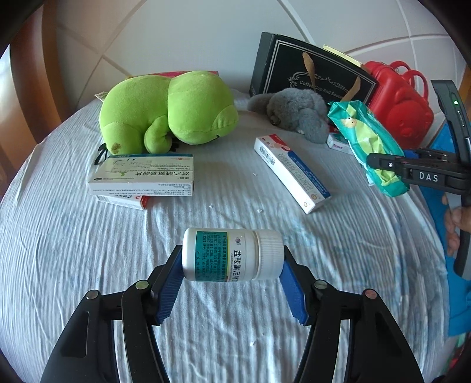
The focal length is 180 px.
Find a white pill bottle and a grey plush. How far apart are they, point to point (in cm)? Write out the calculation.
White pill bottle: pixel (232, 254), depth ~ 9.4 cm
Grey plush: pixel (297, 112), depth ~ 29.5 cm
Gap across the image ~ 23.0 cm
Depth gap = 29.5 - 9.4 = 20.1 cm
Total distance = sqrt(gap across the image**2 + depth gap**2) = sqrt(23.0**2 + 20.1**2) = 30.5 cm
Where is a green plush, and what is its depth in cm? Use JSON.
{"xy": [167, 112], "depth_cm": 20.2}
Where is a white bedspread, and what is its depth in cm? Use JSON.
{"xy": [205, 324], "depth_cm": 13.7}
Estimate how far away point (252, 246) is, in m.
0.10
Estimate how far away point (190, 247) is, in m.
0.09
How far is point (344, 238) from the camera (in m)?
0.21
